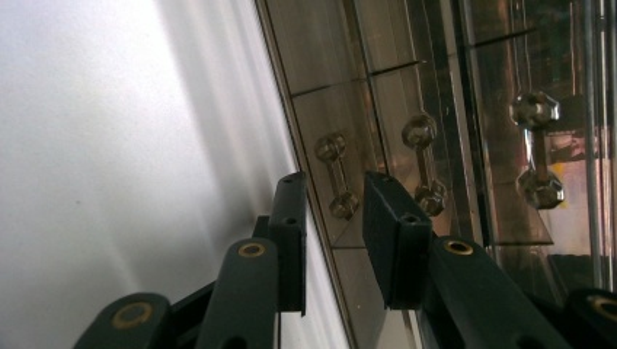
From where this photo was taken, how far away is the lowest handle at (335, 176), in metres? approximately 0.131 m
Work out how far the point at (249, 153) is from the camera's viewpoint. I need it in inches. approximately 4.4 in
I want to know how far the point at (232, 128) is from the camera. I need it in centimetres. approximately 10.5 cm
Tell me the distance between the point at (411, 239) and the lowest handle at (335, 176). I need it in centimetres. approximately 6.4 cm
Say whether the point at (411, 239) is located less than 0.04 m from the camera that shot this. no
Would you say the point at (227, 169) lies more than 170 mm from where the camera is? no
